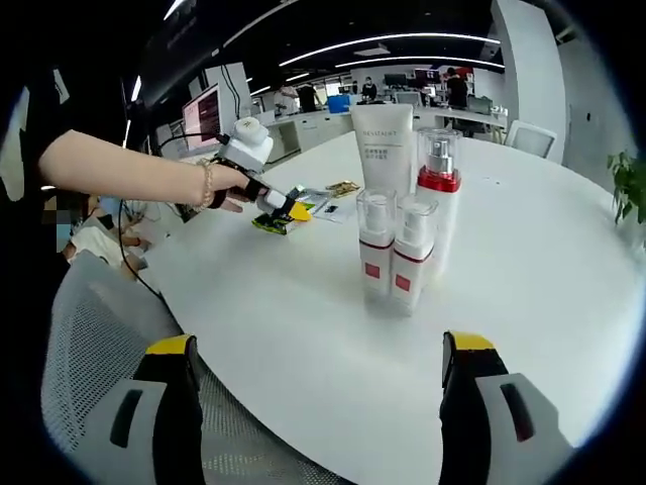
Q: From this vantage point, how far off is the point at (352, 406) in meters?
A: 0.140
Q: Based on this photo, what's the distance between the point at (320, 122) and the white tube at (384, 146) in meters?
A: 2.763
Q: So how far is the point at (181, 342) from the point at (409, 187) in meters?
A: 0.212
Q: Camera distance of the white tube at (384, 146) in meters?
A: 0.174
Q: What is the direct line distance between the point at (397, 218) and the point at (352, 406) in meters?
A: 0.159
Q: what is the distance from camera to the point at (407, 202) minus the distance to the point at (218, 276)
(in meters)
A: -0.170
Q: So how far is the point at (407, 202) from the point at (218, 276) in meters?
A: 0.294
